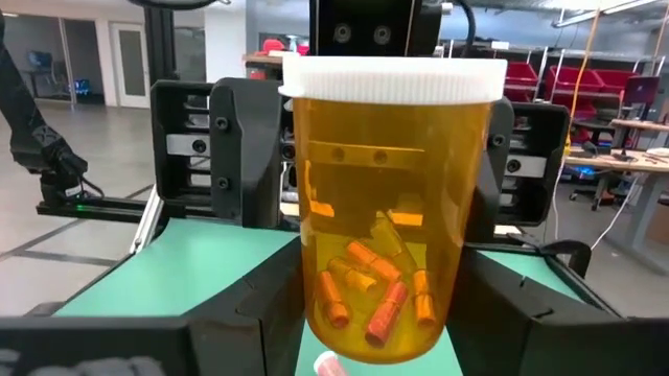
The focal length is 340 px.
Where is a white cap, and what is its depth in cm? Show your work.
Pixel: (340, 78)
Edges: (283, 79), (503, 82)
Span in the image = sqrt((503 - 283)^2 + (82 - 79)^2) = 220 px
Actual span: about 4.4 cm
Depth = focal length * actual span / span in the image = 340 * 4.4 / 220 = 6.8 cm
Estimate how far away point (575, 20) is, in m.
4.439
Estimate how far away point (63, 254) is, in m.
2.104
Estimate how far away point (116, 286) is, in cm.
47.3
